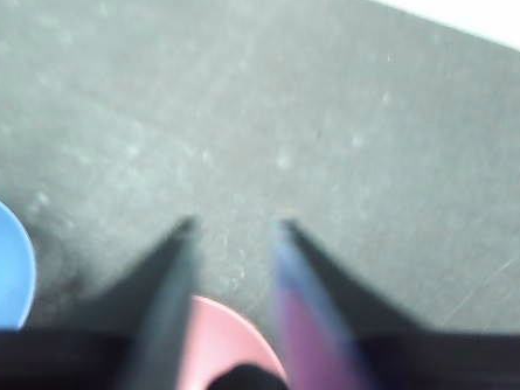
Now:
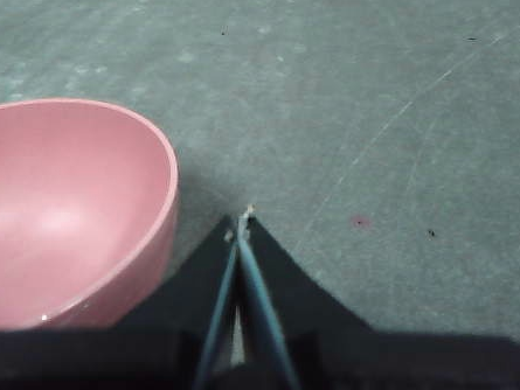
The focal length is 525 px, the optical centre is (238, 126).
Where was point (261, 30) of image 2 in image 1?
[354, 141]
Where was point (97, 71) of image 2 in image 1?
[204, 157]
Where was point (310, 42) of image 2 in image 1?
[396, 175]
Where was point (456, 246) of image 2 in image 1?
out of view
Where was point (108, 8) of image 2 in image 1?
[215, 57]
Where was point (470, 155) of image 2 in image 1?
hidden
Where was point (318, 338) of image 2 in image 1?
on the gripper
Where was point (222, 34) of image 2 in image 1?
[318, 135]
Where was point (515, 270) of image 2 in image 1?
out of view
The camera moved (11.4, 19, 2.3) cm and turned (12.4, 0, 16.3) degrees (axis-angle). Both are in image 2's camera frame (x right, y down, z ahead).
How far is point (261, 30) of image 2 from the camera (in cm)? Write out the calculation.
In image 1: (354, 141)
Lens distortion: small
Without the rotation = (354, 141) rotated by (-12.4, 0, -16.3) degrees = (373, 221)
Shift in y = 221 - 30 = 191 px
Pixels from centre = 221 - 126 = 95 px
Depth = (focal length × move down - pixels from centre × move ahead) / shift = (525 × 19 - 95 × 2.3) / 191 = (9975 - 218.5) / 191 = 9756.5 / 191 = 51.1 cm
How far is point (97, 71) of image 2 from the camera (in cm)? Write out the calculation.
In image 1: (204, 157)
Lens distortion: small
Without the rotation = (204, 157) rotated by (-12.4, 0, -16.3) degrees = (230, 282)
Shift in y = 282 - 71 = 211 px
Pixels from centre = 282 - 126 = 156 px
Depth = (focal length × move down - pixels from centre × move ahead) / shift = (525 × 19 - 156 × 2.3) / 211 = (9975 - 358.8) / 211 = 9616.2 / 211 = 45.6 cm
